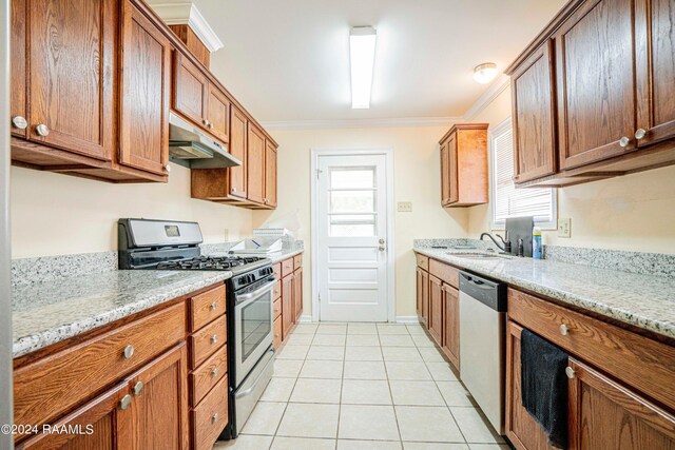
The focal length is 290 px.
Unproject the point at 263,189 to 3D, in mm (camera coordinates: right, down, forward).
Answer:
(-800, -386, 3129)

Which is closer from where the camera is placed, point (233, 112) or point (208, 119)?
point (208, 119)

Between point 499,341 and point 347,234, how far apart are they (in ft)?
7.60

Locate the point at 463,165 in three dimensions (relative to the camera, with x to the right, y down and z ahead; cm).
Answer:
(129, -61, 299)

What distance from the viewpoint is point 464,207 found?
3516mm

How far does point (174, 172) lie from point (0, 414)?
1969 millimetres

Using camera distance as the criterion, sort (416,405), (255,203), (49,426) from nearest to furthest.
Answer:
(49,426)
(416,405)
(255,203)

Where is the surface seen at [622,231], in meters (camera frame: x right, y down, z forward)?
(1.47, 0.03, 1.49)

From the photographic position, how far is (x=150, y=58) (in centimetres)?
145

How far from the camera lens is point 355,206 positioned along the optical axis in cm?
362

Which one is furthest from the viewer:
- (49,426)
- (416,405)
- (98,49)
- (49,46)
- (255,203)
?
(255,203)

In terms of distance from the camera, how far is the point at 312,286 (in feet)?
11.8

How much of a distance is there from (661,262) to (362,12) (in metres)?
2.03

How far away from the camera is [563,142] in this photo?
1.46 metres

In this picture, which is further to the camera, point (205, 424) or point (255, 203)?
point (255, 203)

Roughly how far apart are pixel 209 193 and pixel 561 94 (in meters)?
2.41

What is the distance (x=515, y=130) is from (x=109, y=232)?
2.53 m

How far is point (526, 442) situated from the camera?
1.23 m

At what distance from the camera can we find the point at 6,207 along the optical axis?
51 centimetres

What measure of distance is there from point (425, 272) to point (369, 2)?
7.75 feet

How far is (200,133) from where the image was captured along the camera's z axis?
1.77 m

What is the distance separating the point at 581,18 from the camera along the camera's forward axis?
1321 mm

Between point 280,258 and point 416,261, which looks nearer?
point 280,258
